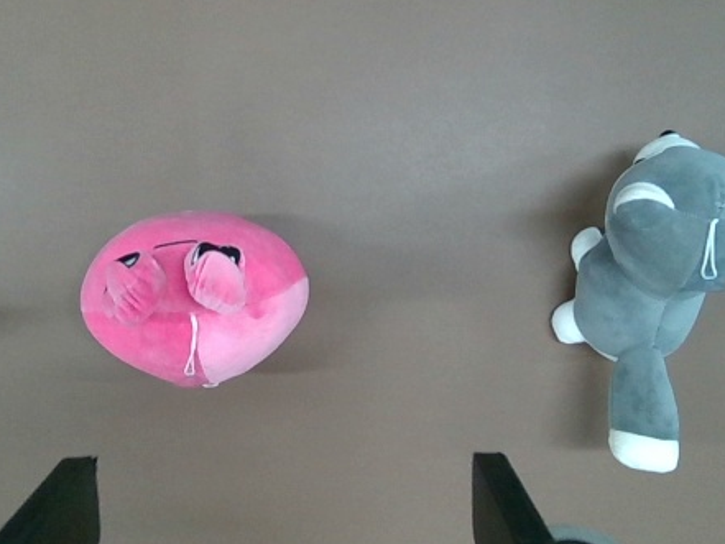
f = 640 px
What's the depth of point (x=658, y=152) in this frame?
52cm
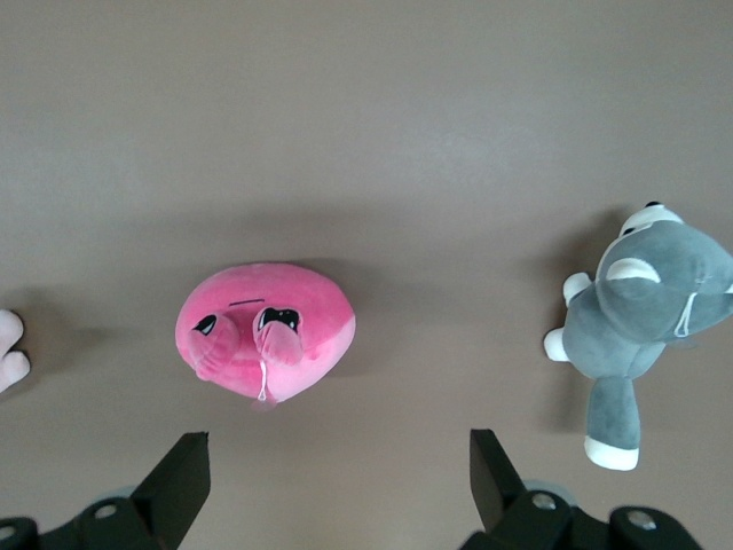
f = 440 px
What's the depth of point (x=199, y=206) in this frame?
53cm
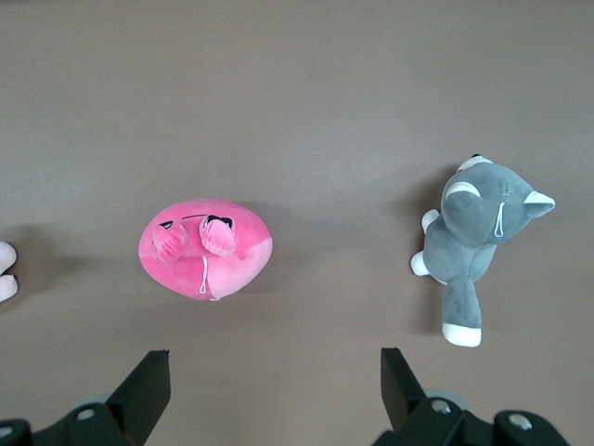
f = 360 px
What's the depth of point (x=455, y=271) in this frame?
53cm
